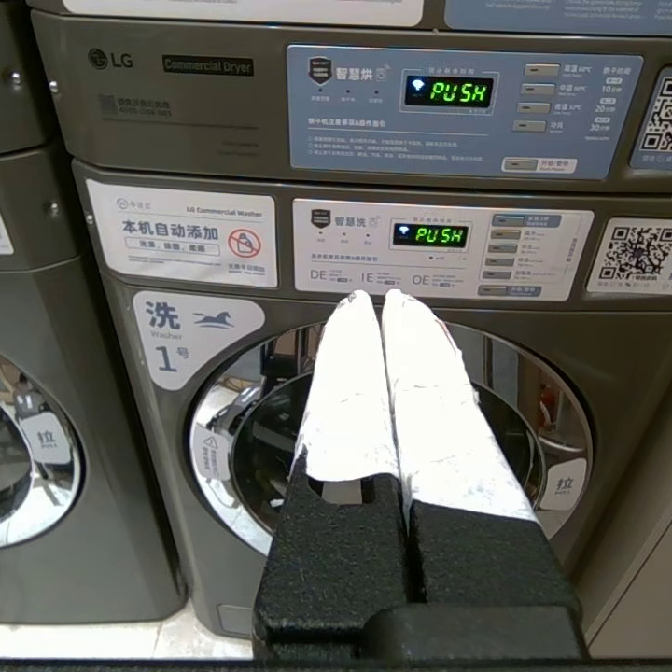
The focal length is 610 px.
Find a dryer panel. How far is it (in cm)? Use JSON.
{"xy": [456, 113], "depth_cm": 50.1}
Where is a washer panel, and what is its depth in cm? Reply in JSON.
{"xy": [440, 247], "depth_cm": 58.7}
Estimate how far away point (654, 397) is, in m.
0.728
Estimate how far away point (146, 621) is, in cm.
121.7
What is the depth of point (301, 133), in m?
0.523
